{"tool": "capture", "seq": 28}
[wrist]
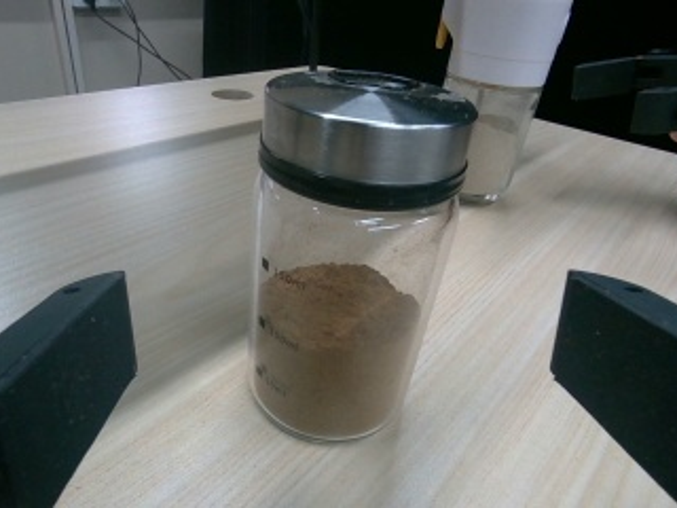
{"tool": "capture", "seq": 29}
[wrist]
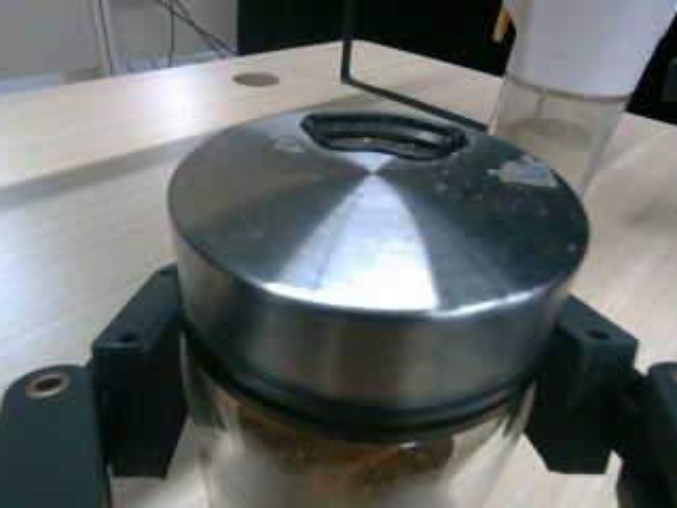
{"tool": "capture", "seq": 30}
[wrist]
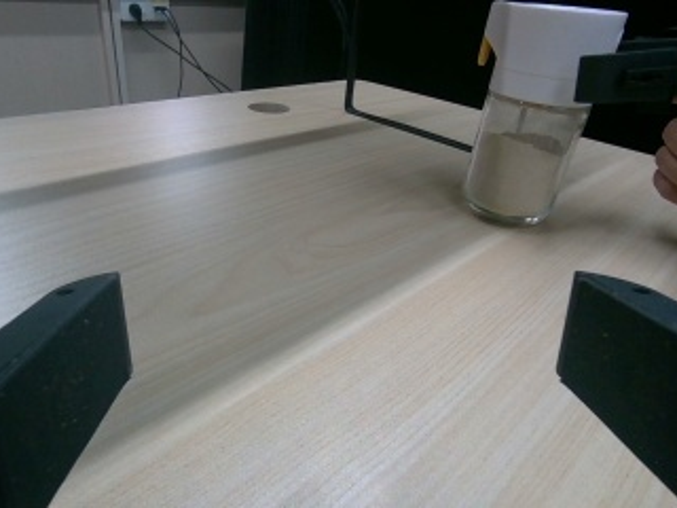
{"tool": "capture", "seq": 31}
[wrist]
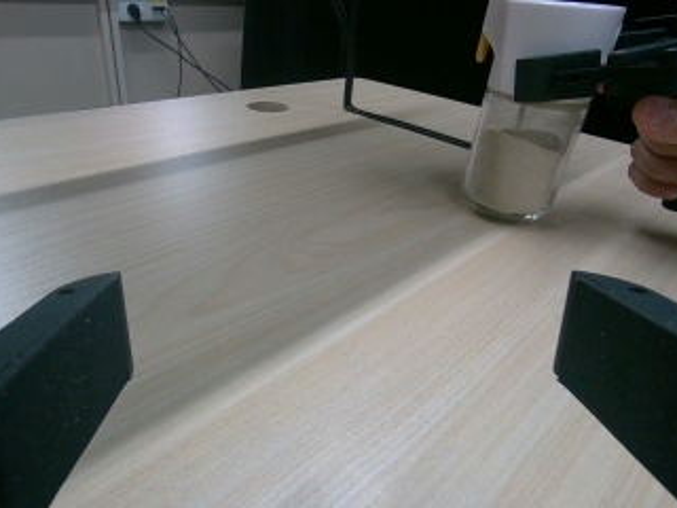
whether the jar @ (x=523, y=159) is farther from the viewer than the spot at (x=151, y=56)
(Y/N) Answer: N
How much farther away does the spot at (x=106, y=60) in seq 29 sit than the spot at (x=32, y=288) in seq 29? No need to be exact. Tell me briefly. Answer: 1.20 meters more distance.
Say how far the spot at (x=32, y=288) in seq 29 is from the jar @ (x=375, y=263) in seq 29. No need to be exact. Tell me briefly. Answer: About 0.20 meters apart.
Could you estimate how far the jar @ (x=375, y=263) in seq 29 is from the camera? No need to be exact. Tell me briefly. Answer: It's about 0.05 meters away.
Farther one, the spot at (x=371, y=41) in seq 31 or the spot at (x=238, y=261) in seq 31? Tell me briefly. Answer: The farther one is the spot at (x=371, y=41) in seq 31.
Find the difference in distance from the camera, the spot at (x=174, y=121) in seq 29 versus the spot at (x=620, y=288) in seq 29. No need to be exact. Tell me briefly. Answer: Around 0.12 meters, I think.
